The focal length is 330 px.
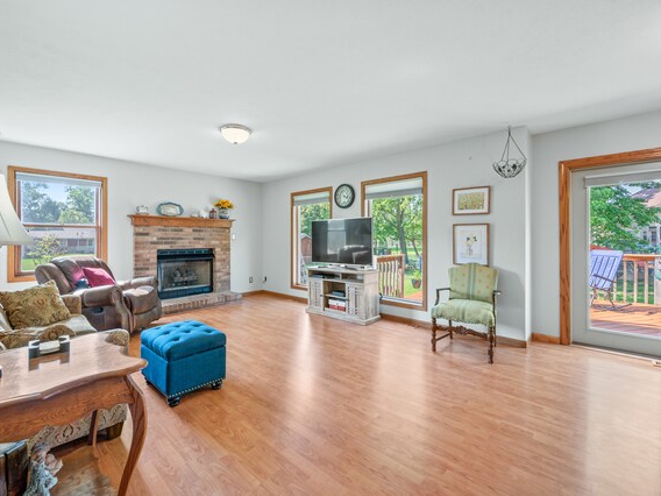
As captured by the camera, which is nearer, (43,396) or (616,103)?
(43,396)

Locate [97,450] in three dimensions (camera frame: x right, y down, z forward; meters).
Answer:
(-1.37, 1.18, 1.88)

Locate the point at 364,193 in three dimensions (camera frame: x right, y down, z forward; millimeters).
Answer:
(549, -877, 5297)

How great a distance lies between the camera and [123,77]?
254 centimetres

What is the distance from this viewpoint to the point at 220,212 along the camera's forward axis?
6406mm

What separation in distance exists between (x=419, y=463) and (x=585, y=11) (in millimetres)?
2685

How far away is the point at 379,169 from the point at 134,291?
3.86 meters

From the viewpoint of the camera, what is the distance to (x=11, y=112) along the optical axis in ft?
10.5

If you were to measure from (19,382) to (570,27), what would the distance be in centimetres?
333

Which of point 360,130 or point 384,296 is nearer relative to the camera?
point 360,130

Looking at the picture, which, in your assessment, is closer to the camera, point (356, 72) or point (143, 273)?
point (356, 72)

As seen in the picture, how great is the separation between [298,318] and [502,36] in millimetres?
4068

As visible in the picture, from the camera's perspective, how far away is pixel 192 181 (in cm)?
606

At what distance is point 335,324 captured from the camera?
4679 mm

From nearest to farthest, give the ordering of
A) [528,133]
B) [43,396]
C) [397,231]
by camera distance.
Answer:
[43,396] < [528,133] < [397,231]

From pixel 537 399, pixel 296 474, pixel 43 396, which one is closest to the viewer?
pixel 43 396

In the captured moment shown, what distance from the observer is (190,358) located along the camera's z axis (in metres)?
2.46

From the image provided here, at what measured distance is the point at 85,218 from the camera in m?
4.88

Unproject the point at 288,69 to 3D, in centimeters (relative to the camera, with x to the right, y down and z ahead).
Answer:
(-33, -136, 247)

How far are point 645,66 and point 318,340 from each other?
3766 mm

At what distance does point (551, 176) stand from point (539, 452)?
3.14 m

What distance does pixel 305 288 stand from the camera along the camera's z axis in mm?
6313

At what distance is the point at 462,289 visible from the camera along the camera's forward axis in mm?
3931
